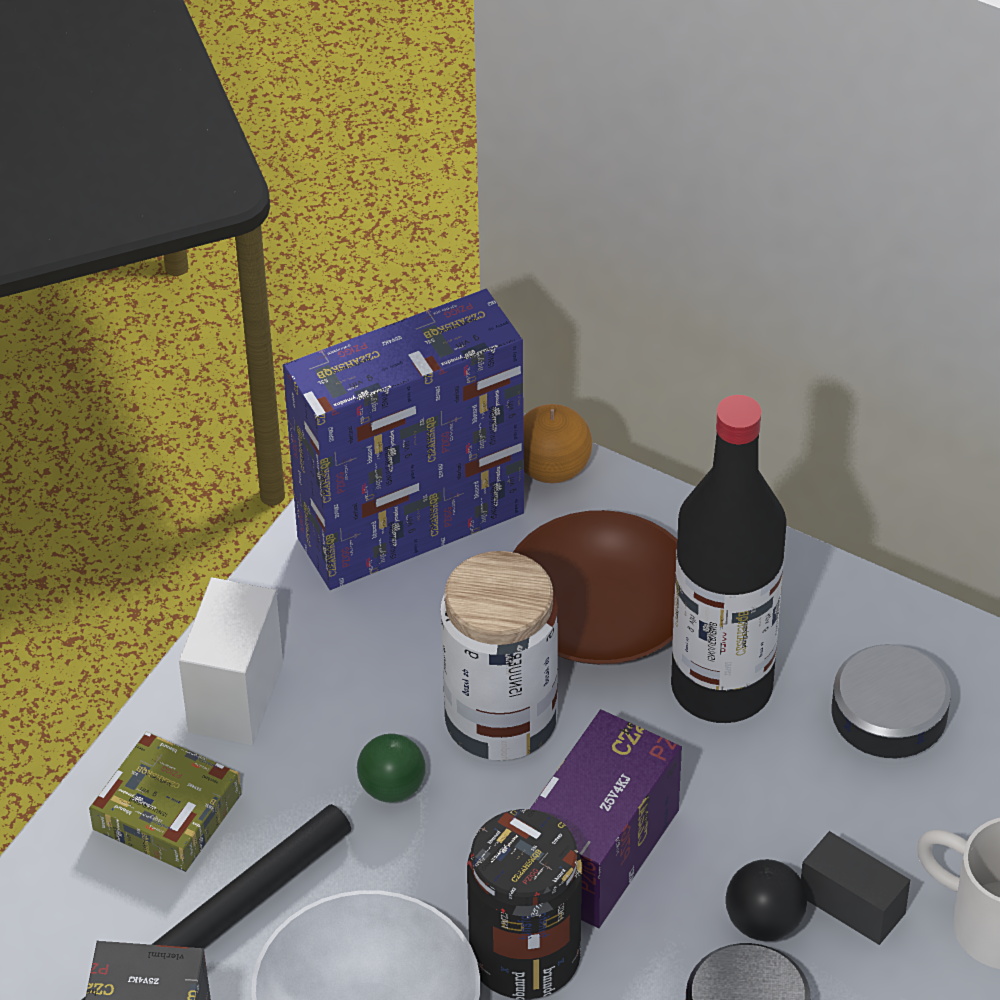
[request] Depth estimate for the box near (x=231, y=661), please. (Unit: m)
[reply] Approx. 2.5 metres.
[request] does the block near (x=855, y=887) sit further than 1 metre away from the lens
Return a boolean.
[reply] True
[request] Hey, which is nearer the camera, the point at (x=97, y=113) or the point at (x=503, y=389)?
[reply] The point at (x=503, y=389).
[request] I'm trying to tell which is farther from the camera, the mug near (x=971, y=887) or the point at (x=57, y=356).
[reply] The point at (x=57, y=356).
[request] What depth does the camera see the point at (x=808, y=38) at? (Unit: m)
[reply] Approx. 2.5 metres.
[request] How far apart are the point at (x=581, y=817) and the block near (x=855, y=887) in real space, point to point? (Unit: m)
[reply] Approx. 0.2 metres.
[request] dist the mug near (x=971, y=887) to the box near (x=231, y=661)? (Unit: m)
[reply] Approx. 0.5 metres.
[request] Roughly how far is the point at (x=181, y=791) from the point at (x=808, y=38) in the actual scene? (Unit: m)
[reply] Approx. 0.7 metres.
